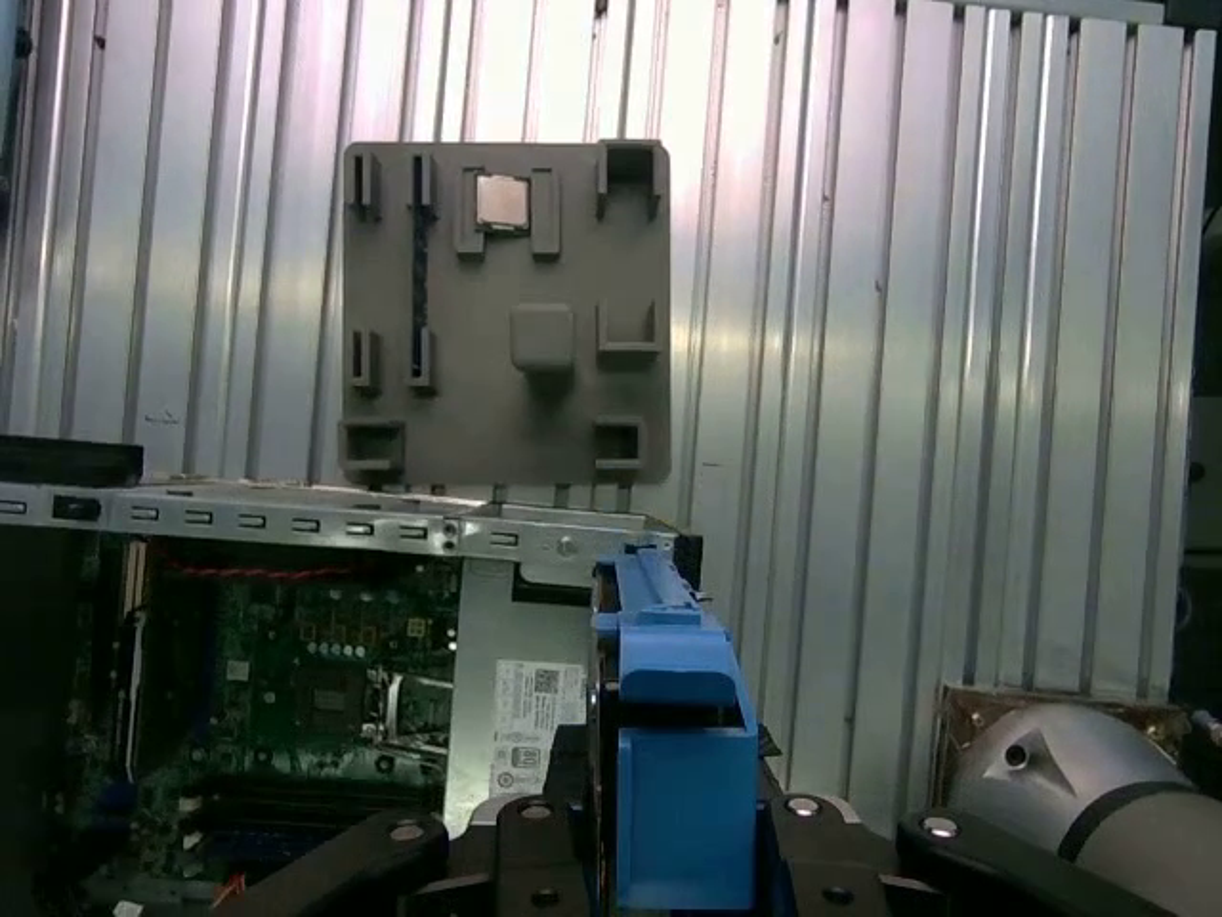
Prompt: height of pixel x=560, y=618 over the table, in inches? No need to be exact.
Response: Roughly 6in

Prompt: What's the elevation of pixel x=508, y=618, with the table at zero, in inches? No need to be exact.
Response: Roughly 6in

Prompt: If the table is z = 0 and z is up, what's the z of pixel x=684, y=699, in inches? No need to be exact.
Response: Roughly 15in

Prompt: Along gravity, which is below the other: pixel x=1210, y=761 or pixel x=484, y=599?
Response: Pixel x=1210, y=761

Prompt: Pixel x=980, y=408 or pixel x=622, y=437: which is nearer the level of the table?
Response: Pixel x=980, y=408

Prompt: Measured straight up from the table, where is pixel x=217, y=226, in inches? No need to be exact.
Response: Roughly 0in

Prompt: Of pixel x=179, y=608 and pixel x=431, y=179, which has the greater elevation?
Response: Pixel x=179, y=608

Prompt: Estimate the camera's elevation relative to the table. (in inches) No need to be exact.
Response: Roughly 19in

